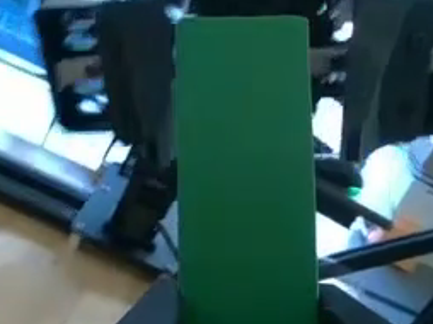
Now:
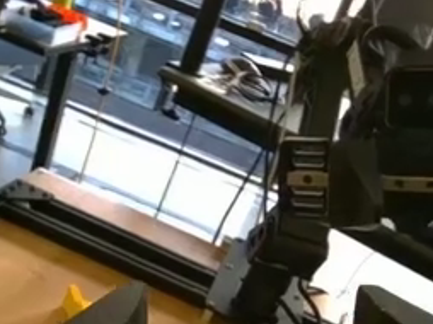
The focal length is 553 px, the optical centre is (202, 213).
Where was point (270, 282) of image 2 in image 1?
[147, 203]
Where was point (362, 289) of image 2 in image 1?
moved
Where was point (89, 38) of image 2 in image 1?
out of view
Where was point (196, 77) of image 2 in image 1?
out of view
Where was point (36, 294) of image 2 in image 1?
out of view
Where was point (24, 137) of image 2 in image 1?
out of view
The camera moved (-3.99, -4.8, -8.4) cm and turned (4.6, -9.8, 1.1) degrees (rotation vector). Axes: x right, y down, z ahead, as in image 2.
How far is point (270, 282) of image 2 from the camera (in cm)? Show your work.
Match in image 1: (147, 203)
Lens distortion: small
Without the rotation = (147, 203) rotated by (-4.6, 9.8, -1.1) degrees = (242, 248)
Parallax in y = 248 - 282 = -34 px
Pixels from centre = 248 - 213 = 35 px
Depth = (focal length · move down - pixels from centre · move ahead) / parallax = (553 · (-4.8) - 35 · (-8.4)) / (-34) = (-2654.4 - (-294)) / (-34) = -2360.4 / (-34) = 69.4 cm
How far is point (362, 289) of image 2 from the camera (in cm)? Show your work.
Match in image 1: it moved, so can't triangulate
Estimated depth ≈ 10.6 cm
